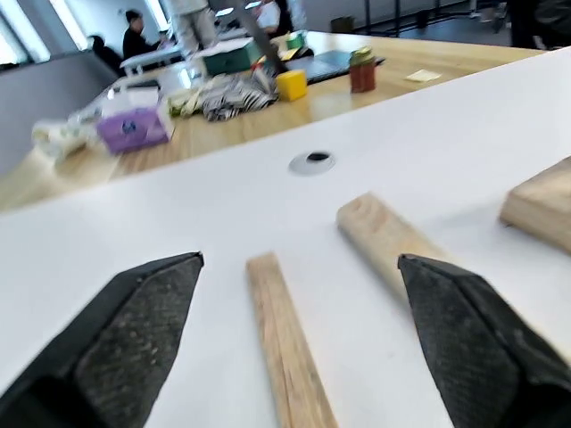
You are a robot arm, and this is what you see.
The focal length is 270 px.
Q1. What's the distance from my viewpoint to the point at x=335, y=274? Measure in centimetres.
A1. Somewhere near 18.2 cm.

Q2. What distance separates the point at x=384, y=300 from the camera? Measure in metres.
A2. It's roughly 0.163 m from the lens.

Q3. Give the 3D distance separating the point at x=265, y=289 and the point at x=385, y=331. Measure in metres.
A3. Roughly 0.076 m in a straight line.

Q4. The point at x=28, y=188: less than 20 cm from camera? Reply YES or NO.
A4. NO

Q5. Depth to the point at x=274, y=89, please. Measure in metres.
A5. Depth: 0.556 m.

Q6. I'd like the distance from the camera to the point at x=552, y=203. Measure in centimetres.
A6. That's 16.4 cm.

